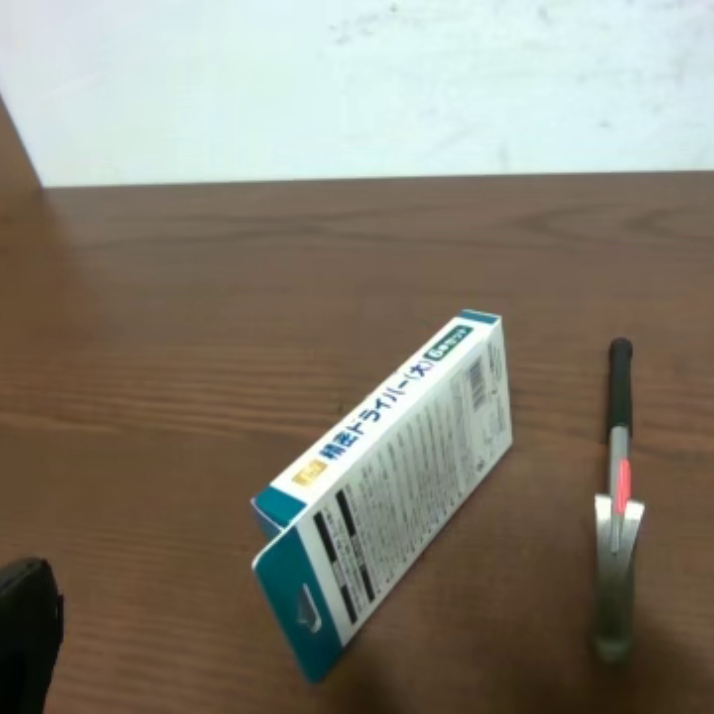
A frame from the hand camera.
### real length of the box at x=356, y=506?
About 14.5 cm.

### depth from camera for the box at x=356, y=506
Roughly 23.0 cm from the viewpoint.

